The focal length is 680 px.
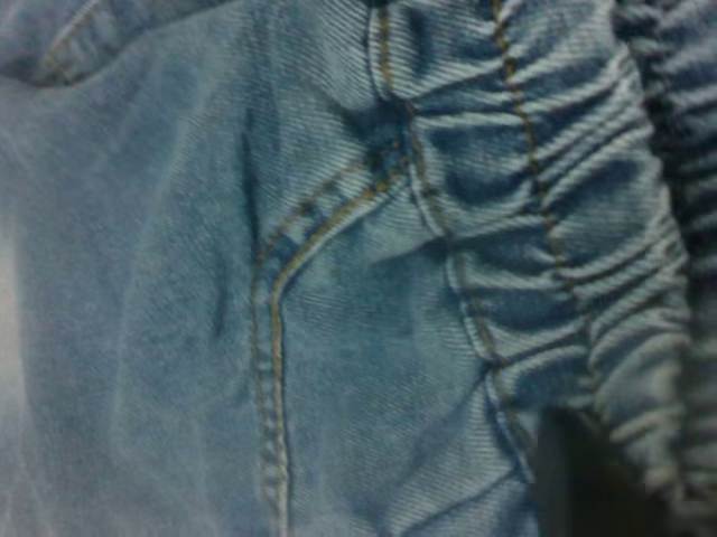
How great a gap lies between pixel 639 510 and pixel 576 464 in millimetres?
13

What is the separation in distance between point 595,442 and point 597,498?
0.058 feet

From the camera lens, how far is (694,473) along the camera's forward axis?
0.356 feet

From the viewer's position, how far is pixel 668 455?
116 millimetres

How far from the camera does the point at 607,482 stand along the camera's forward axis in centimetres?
9.7

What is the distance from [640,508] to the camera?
92mm

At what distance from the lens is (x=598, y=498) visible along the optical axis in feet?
0.306

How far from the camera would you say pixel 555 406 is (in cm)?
13.0

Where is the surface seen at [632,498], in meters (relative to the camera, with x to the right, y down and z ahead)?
(0.038, 0.031, 0.094)

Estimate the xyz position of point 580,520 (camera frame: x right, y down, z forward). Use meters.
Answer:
(0.030, 0.032, 0.089)

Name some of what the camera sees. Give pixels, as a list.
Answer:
- waistband (584, 224)

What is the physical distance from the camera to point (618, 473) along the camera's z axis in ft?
0.330

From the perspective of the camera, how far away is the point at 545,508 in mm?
125
